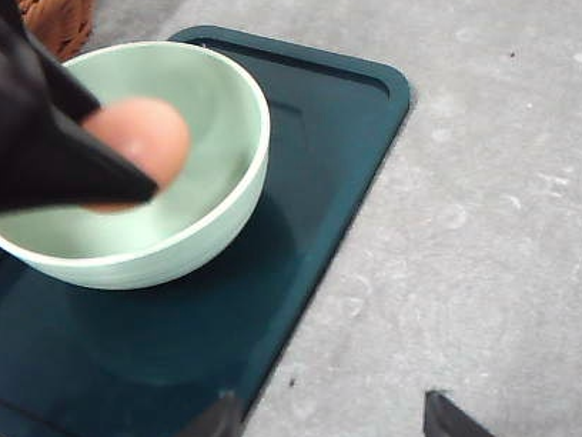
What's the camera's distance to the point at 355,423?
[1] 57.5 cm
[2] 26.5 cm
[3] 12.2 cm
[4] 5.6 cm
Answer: 2
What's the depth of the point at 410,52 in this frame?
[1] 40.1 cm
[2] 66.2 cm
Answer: 1
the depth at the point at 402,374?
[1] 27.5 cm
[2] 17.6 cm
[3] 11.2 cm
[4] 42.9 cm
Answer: 1
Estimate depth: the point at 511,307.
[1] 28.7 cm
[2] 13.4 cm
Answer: 1
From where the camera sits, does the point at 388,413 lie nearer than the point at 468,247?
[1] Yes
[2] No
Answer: 1
